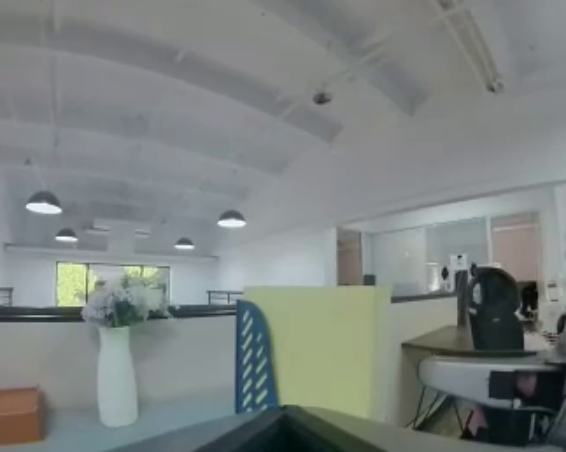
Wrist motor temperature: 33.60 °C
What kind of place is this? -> It looks like an indoor office or workspace with a high white ceiling.
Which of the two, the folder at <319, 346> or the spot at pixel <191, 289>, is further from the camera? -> spot at pixel <191, 289>
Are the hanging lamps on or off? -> They are on.
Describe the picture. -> A white vase of pale flowers, an orange-brown box and a blue holder with a yellow folder-like item stand on a surface in a bright room, with a desk and a black backpack-like object at the right.
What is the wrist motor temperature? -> The wrist motor temperature is 33.60 °C.
